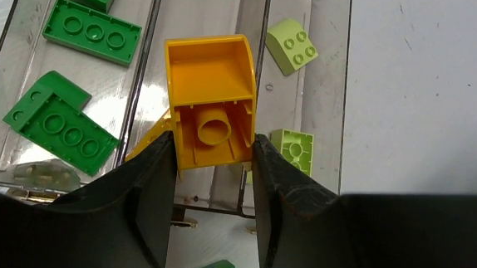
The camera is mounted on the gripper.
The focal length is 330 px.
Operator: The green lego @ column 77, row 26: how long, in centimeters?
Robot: approximately 6.4 centimetres
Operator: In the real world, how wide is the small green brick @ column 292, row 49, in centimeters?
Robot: approximately 3.7 centimetres
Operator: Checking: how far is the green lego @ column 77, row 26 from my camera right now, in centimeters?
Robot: approximately 24.3 centimetres
